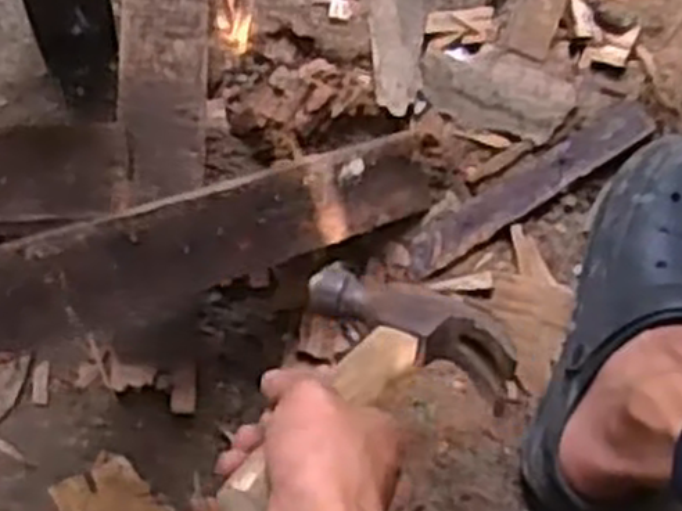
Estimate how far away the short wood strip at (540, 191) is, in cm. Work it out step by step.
Edge pixels: (408, 265), (648, 113)
Actual size ≈ 20.7 cm
Size in the image = sqrt((648 - 408)^2 + (265 - 113)^2) = 284 px
Focal length ≈ 1090 px
Depth = focal length * actual size / size in the image = 1090 * 20.7 / 284 = 79.4 cm
